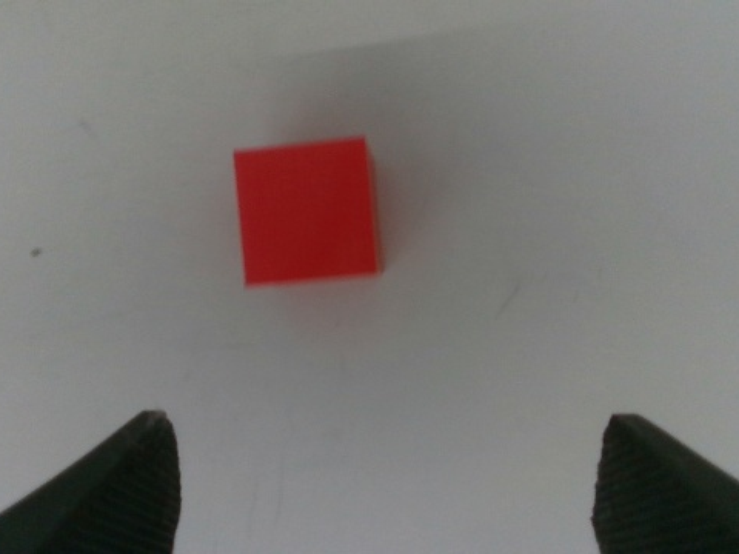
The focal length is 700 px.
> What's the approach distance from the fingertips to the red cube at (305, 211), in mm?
130 millimeters
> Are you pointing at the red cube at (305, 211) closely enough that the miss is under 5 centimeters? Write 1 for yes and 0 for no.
1
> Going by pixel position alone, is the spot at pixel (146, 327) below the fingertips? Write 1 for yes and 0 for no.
0
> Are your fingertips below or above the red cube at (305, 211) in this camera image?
below
